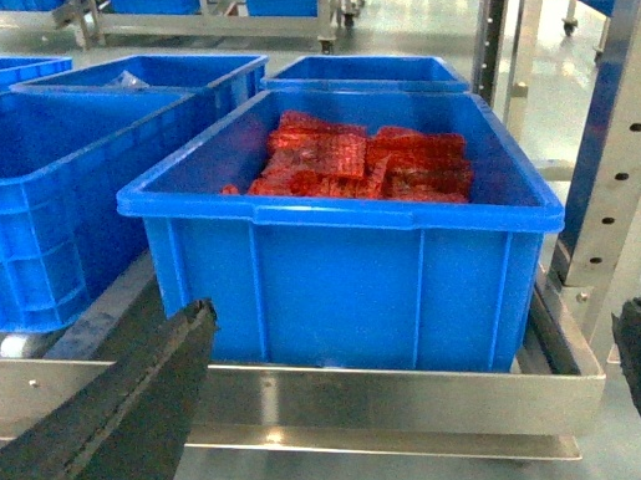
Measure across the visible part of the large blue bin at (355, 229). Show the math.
Physical size ≈ 31.6 cm
Opposite edges: (145, 226), (543, 233)
Size in the image = sqrt((543 - 145)^2 + (233 - 226)^2) = 398 px
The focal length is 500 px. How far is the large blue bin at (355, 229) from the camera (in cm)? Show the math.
Depth = focal length * physical size / size in the image = 500 * 31.6 / 398 = 39.7 cm
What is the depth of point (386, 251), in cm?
39.4
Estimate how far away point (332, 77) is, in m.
1.250
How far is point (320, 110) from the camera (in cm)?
82.2
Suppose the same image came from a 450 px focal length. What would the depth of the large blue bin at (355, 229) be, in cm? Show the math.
Depth = focal length * physical size / size in the image = 450 * 31.6 / 398 = 35.7 cm
